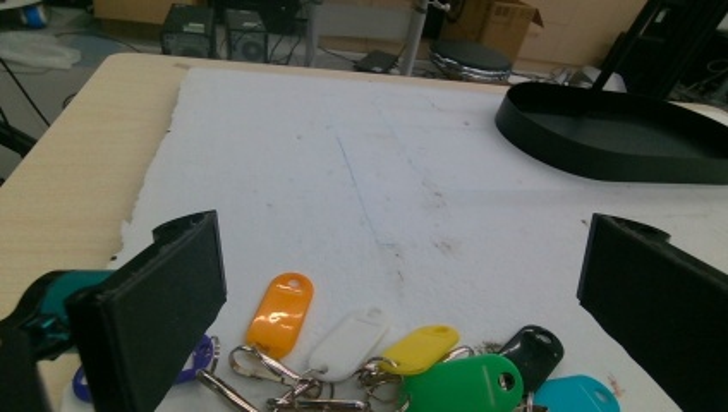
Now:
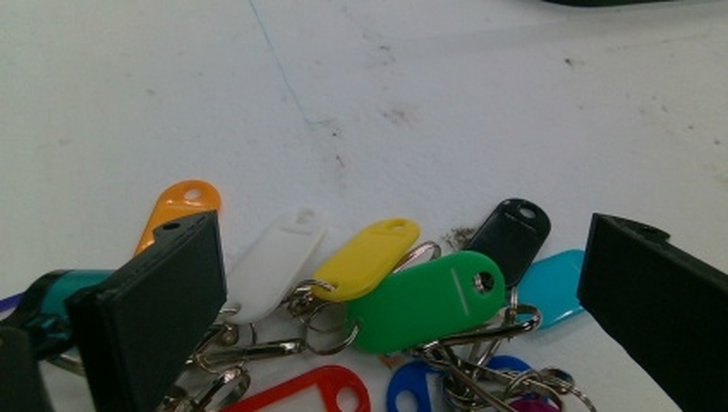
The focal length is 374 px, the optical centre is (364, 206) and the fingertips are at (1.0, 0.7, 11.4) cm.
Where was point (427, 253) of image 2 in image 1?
[464, 354]
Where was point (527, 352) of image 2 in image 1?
out of view
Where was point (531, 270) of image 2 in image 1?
[546, 385]
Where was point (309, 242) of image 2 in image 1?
[377, 332]
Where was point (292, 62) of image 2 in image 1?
[369, 197]
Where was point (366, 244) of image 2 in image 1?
[419, 340]
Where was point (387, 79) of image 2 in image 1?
[438, 218]
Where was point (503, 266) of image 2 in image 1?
[523, 373]
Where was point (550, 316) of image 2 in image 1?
out of view
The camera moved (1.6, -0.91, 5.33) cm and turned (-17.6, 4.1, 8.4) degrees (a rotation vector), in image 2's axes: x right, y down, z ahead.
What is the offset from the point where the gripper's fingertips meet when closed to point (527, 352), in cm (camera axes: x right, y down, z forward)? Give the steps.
Same point in image 1: out of view, so can't triangulate
Depth by eye ≈ 12.2 cm
Right of the camera = (x - centre x) · depth / focal length = (527 - 364) · 12.2 / 374 = 5.3 cm
Down from the camera = (y - centre y) · depth / focal length = (352 - 206) · 12.2 / 374 = 4.8 cm
Offset = (right, down, depth) - fingertips = (5.3, 4.8, 12.2) - (1.0, 0.7, 11.4) = (4.3, 4.1, 0.8) cm
Between the fingers? no
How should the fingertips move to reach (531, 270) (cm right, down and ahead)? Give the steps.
Same point in image 1: (546, 385)
Lens distortion: small
With the camera's turn undone = (546, 385) rotated by (17.6, -4.1, -8.4) degrees = (515, 233)
Disparity in y = 233 - 270 = -37 px
Pixels from centre = 233 - 206 = 27 px
Depth = (focal length · move down - pixels from centre · move ahead) / disparity = (374 · (-0.91) - 27 · 5.33) / (-37) = (-340.34 - 143.91) / (-37) = -484.25 / (-37) = 13.1 cm
Right of the camera = (x - centre x) · depth / focal length = (531 - 364) · 13.1 / 374 = 5.8 cm
Down from the camera = (y - centre y) · depth / focal length = (270 - 206) · 13.1 / 374 = 2.2 cm
Offset = (right, down, depth) - fingertips = (5.8, 2.2, 13.1) - (1.0, 0.7, 11.4) = (4.8, 1.5, 1.7) cm
Between the fingers? no
